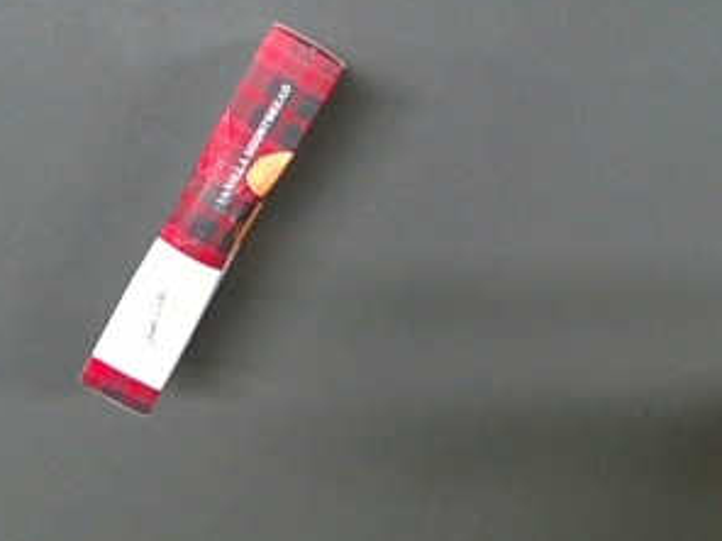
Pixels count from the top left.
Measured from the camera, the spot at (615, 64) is 535 mm away.
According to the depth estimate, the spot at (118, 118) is 524 mm from the camera.
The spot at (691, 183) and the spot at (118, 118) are 329 mm apart.
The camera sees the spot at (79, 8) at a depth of 509 mm.
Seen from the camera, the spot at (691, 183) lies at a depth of 556 mm.
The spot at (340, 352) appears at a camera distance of 567 mm.
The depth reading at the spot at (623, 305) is 572 mm.
